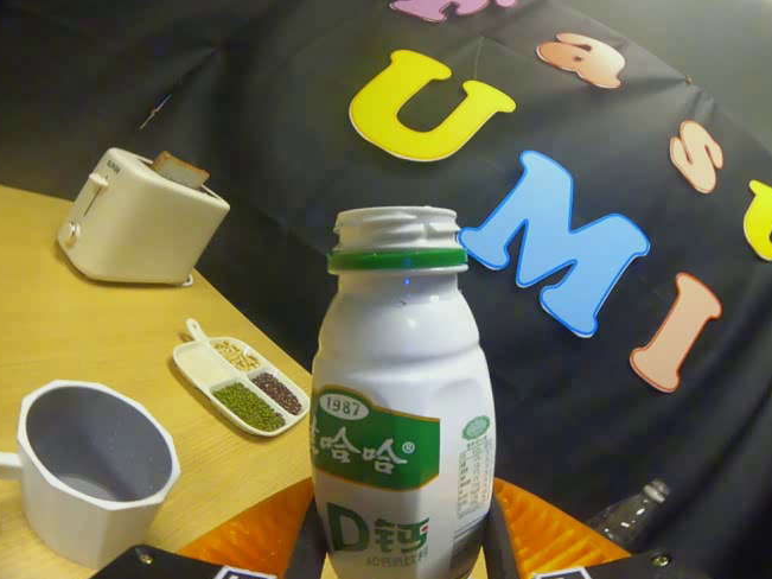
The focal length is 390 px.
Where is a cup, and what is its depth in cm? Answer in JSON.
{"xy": [123, 444], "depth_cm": 14.6}
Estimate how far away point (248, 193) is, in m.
0.833
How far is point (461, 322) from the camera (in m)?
0.102
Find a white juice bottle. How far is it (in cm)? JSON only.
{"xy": [403, 408], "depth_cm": 9.2}
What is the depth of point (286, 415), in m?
0.408
